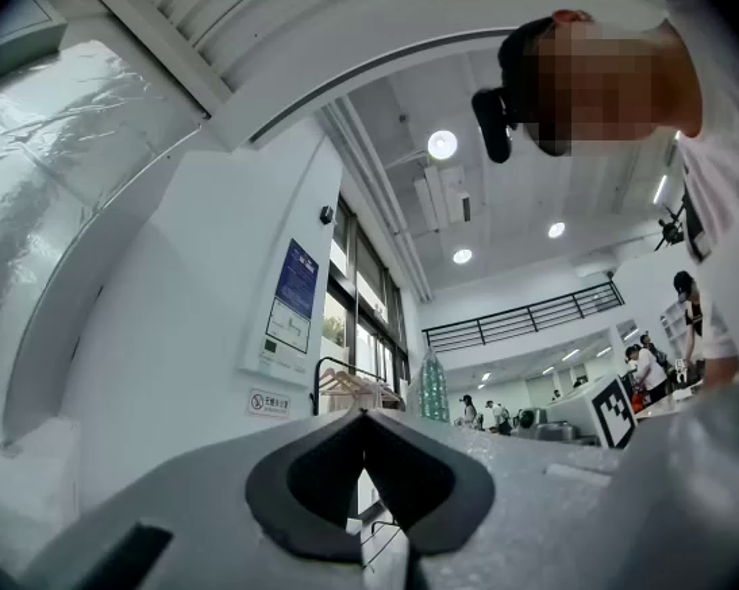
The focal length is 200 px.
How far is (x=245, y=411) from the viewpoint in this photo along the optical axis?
0.667 metres

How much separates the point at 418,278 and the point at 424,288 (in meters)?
0.550

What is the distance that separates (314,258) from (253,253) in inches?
20.07

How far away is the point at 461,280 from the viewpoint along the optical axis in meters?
6.293

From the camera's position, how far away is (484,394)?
5.561 m

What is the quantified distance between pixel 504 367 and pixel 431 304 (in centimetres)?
292.8

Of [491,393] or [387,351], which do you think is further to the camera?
[491,393]

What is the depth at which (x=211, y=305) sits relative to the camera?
2.202 ft

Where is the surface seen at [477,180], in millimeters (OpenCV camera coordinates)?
(2410, -2591, 4009)

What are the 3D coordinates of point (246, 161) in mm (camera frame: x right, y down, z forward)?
(-723, -818, 999)

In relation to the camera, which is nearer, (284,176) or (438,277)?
(284,176)

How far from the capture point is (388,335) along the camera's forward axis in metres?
3.531

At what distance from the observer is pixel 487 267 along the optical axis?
591.6 centimetres

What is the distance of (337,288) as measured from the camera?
235.4cm

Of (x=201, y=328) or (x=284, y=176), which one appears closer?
(x=201, y=328)

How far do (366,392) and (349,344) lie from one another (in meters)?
1.001

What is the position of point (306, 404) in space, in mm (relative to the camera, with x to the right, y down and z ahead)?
(-339, 585, 973)

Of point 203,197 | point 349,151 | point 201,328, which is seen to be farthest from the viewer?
point 349,151

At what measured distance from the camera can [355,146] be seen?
2791mm

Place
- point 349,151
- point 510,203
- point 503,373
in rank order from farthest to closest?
point 503,373, point 510,203, point 349,151

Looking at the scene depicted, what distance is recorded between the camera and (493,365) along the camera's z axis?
16.378 feet

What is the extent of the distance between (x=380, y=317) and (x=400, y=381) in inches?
57.23

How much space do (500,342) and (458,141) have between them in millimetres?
4897
